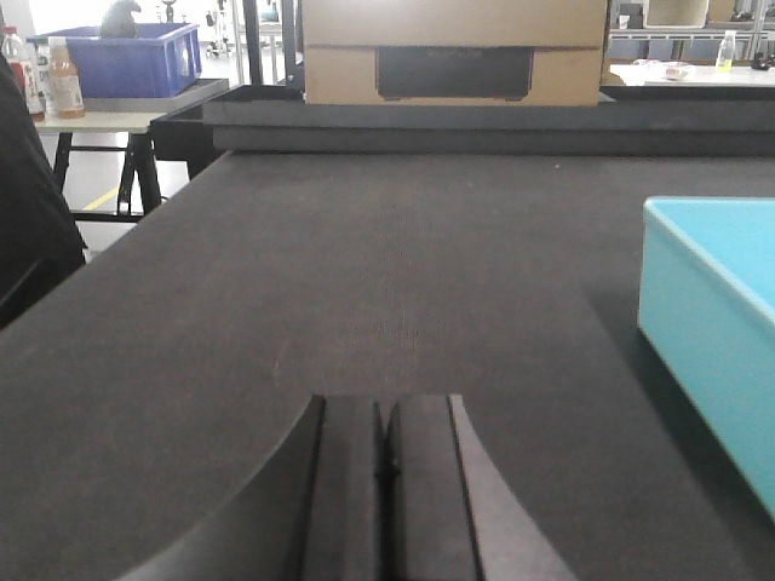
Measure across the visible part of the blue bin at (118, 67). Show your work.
Physical size ~ 13.9 cm
Opposite edges: (118, 39), (118, 97)
Size in pixels = 97 - 39 = 58 px
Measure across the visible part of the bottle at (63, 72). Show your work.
Physical size ~ 18.6 cm
Opposite edges: (57, 37), (71, 118)
Size in pixels = sqrt((71 - 57)**2 + (118 - 37)**2) = 82 px
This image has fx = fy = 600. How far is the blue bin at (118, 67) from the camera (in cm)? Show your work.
Depth = focal length * physical size / size in pixels = 600 * 13.9 / 58 = 143.8 cm
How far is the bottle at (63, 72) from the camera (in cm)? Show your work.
Depth = focal length * physical size / size in pixels = 600 * 18.6 / 82 = 136.1 cm
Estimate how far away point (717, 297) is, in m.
0.339
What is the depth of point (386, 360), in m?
0.425
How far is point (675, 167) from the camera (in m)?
0.867
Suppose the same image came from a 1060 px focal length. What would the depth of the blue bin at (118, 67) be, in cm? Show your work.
Depth = focal length * physical size / size in pixels = 1060 * 13.9 / 58 = 254.0 cm
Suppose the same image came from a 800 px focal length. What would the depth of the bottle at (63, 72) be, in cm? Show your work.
Depth = focal length * physical size / size in pixels = 800 * 18.6 / 82 = 181.5 cm
